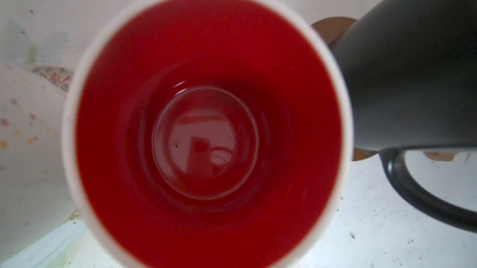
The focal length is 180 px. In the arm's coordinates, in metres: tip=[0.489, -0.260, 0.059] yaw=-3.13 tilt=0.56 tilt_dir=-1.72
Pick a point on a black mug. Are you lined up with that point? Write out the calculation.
Black mug: at (409, 71)
Spot straight below the gripper: (211, 217)
Error right in the image ≈ 0.073 m
Error up in the image ≈ 0.074 m
Image right, in the arm's axes = (cos(yaw), sin(yaw)) = (cos(-3.13), sin(-3.13)) = (-1.000, -0.012)
Image up, in the arm's axes = (-sin(yaw), cos(yaw)) = (0.012, -1.000)
Move = error right × image right + error up × image up = 0.073 × (-1.000, -0.012) + 0.074 × (0.012, -1.000) = (-0.072, -0.075) m
New position = tip + move = (0.489, -0.260) + (-0.072, -0.075) = (0.417, -0.335) m
Length of the move = √((-0.072)² + (-0.075)²) = 0.104 m
Lined up (within 0.02 m)? 0.104 ≥ 0.02, so no
